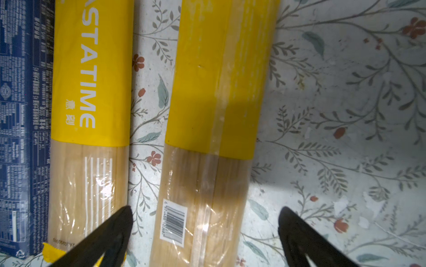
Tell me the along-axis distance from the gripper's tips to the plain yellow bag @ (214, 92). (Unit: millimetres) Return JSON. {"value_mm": 58}
